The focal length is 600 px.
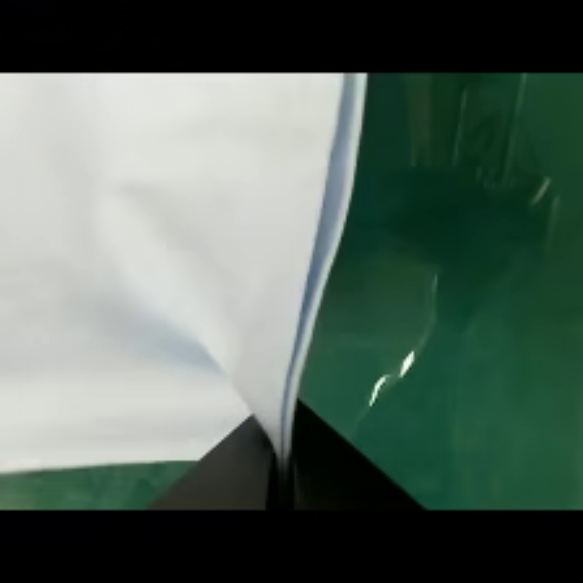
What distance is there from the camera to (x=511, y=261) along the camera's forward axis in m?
0.240

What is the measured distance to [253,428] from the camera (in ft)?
0.473

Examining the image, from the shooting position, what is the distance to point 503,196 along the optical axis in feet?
0.765

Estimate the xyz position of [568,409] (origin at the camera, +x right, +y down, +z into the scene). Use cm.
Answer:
(13.4, 3.7, 25.5)

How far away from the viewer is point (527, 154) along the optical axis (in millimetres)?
227

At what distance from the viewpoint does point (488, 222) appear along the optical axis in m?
0.238

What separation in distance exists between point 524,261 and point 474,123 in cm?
5.8

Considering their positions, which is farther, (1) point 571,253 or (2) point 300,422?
(1) point 571,253

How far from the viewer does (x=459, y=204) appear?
237 millimetres

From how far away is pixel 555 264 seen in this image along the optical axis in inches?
9.33

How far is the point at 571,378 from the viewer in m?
0.250

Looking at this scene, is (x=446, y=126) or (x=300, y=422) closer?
(x=300, y=422)

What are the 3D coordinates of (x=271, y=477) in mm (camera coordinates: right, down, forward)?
(4, 31, 120)

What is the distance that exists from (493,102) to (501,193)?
0.112ft

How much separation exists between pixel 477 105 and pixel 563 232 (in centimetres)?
6.0

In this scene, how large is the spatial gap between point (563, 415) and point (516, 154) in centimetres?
11.2

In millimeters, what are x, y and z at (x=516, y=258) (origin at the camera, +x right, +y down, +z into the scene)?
(106, -26, 240)

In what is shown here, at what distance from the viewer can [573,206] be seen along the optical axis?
0.753 feet

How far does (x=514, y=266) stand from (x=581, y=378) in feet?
0.184

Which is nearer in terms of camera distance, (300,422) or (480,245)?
(300,422)

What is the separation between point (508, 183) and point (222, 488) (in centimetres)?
18.0
